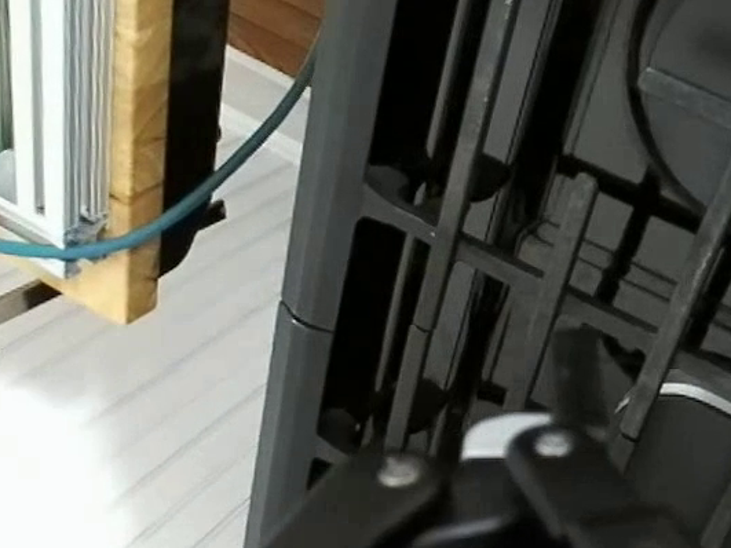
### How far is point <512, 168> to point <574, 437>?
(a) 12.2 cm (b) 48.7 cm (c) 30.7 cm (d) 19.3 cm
(c)

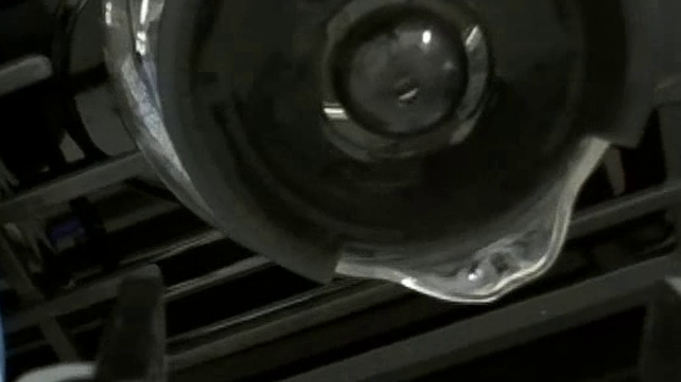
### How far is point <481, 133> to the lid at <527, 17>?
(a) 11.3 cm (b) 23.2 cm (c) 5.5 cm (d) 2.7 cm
(d)

